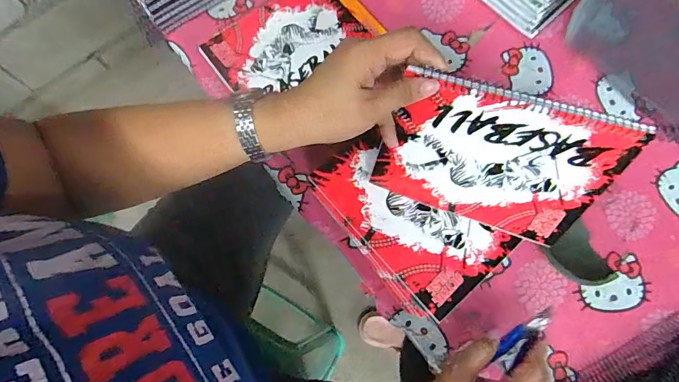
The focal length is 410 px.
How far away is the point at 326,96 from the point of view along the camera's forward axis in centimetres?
30.4

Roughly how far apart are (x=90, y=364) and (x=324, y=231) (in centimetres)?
33.7

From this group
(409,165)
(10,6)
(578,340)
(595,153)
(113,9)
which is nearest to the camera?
(595,153)

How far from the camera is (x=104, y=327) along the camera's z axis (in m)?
0.223

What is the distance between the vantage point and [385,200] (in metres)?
0.432

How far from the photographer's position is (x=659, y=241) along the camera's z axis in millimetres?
521

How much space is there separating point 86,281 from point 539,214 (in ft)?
1.228

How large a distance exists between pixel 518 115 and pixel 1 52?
1315 millimetres

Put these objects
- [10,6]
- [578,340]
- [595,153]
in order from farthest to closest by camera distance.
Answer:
[10,6] > [578,340] > [595,153]

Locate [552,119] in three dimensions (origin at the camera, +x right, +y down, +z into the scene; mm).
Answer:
(166, -56, 319)

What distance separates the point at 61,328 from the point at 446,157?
30.7cm

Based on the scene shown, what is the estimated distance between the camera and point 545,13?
57.7cm

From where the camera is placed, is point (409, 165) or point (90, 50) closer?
point (409, 165)

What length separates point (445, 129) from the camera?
1.141ft

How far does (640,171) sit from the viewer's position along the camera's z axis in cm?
54.6

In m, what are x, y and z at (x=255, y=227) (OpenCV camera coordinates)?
(-0.117, 0.050, 0.570)

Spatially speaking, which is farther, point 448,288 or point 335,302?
point 335,302

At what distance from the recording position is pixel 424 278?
410mm

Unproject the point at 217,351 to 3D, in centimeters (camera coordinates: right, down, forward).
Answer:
(-8.3, 10.9, 27.9)

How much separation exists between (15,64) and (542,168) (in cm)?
134.9

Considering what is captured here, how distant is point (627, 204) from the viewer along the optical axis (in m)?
0.534

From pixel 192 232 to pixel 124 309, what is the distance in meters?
0.322
